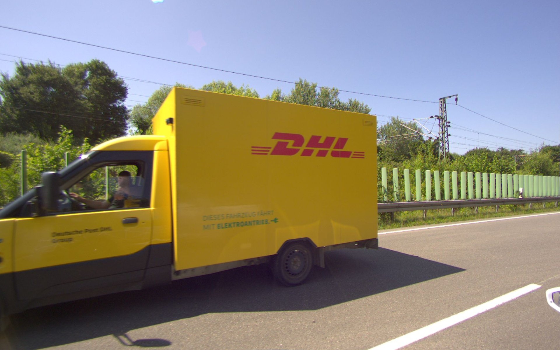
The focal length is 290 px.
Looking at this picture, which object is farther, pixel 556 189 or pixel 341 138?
pixel 556 189

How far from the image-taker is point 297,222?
13.1 feet

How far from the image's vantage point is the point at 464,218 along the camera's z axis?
1102 cm

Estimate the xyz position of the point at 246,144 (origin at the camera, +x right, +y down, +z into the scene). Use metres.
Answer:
(-0.49, -0.42, 3.85)

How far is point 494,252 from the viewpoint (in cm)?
597

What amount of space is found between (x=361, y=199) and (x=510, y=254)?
3.71 metres

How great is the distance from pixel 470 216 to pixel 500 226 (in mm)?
2954

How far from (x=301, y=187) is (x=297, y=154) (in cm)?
45

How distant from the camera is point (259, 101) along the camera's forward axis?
3.66m

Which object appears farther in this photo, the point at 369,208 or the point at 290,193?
the point at 369,208

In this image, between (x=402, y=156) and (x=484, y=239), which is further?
(x=484, y=239)

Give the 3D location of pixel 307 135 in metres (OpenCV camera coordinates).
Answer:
(0.36, -0.57, 4.09)

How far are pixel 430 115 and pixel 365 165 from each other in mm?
28488

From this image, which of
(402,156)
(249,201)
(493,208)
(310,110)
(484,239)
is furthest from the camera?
(493,208)

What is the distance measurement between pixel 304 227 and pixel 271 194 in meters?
0.69

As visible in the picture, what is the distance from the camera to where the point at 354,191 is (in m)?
4.55

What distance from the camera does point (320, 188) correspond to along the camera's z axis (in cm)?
419

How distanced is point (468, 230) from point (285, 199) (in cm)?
719

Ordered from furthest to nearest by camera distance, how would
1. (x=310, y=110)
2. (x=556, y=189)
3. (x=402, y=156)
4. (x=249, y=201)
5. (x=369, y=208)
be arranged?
(x=556, y=189) → (x=402, y=156) → (x=369, y=208) → (x=310, y=110) → (x=249, y=201)

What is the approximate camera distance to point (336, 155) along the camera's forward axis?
435 centimetres

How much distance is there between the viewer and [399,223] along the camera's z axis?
510cm

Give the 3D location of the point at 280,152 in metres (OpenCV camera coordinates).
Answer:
(-0.02, -0.31, 3.85)

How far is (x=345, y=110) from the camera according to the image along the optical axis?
14.5ft
